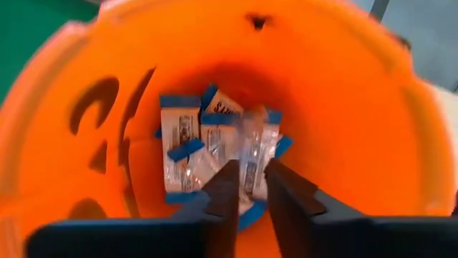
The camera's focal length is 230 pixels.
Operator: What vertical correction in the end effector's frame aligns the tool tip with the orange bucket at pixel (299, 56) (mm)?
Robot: up 48 mm
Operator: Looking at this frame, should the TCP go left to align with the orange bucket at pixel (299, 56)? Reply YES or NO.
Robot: NO
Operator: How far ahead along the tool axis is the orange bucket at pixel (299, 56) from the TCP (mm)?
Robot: 30 mm
